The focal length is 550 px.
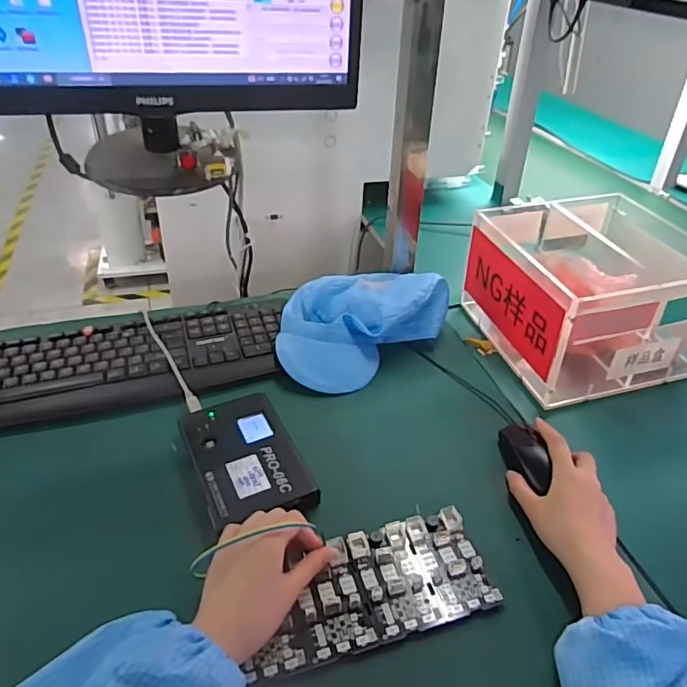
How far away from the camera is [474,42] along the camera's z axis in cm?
96.4

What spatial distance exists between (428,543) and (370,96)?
2.714ft

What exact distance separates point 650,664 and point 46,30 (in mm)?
709

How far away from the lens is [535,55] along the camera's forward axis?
99.2cm

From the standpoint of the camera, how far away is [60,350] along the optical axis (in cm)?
67.6

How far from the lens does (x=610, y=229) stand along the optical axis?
0.847 meters

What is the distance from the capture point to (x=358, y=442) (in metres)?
0.607

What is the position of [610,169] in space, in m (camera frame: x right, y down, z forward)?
(0.697, -0.454, 1.393)

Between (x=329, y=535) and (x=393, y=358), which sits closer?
(x=329, y=535)

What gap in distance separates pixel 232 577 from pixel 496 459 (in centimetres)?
30.5

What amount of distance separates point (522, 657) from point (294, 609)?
0.184m

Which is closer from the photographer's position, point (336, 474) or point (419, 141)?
point (336, 474)

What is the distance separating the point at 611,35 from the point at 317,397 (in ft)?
4.334

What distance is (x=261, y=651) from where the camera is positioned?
16.87 inches

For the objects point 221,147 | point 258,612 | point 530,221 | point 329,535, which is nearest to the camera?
point 258,612

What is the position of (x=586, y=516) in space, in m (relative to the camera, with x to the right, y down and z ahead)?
(0.218, 0.155, 0.487)

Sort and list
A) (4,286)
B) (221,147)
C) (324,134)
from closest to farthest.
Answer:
(221,147) → (324,134) → (4,286)

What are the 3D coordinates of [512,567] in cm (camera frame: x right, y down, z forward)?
(15.3, 20.2, 49.4)

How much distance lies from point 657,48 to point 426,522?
51.07 inches

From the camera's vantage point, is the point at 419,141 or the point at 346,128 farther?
the point at 346,128

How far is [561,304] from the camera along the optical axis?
616mm

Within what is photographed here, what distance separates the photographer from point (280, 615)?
437mm

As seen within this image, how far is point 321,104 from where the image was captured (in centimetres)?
61.3
